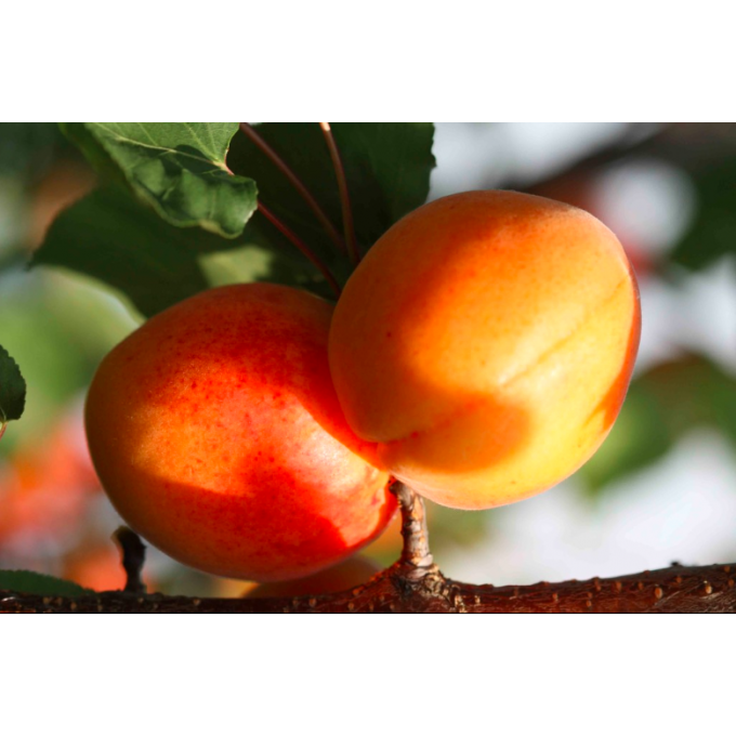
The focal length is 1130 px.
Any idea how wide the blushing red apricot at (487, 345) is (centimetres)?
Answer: Roughly 4.5 cm.
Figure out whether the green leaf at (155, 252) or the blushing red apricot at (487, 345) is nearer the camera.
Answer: The blushing red apricot.
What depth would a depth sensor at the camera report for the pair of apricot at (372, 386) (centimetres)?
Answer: Roughly 16.1 cm.
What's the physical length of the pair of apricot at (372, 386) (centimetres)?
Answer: Roughly 8.3 cm.
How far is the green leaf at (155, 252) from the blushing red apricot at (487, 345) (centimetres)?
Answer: Roughly 9.7 cm.
